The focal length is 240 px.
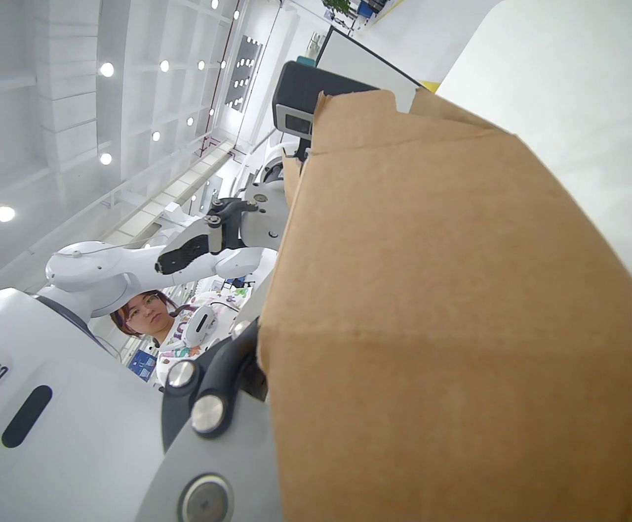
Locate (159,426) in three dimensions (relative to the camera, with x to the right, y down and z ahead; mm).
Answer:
(-238, 285, 339)

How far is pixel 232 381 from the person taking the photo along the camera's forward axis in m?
0.06

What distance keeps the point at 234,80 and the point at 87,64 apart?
293.3cm

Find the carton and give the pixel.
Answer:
(434, 306)

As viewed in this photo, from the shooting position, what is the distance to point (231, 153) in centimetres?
594.9

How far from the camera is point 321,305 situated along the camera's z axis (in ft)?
0.17

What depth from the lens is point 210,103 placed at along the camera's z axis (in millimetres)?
5638

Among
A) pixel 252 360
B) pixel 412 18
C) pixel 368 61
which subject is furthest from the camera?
pixel 412 18

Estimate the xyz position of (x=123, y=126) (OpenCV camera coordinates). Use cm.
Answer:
(-329.0, -203.2, 391.6)

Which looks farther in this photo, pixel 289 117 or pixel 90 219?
pixel 90 219

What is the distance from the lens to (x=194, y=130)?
5586 mm

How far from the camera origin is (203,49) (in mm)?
4653

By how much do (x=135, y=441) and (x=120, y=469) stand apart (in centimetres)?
3.6

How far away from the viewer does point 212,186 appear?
5694mm

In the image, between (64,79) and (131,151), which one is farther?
(131,151)

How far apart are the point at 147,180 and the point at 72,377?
5673 millimetres

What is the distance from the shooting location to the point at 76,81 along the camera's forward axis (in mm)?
3046

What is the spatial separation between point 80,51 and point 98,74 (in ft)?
1.39
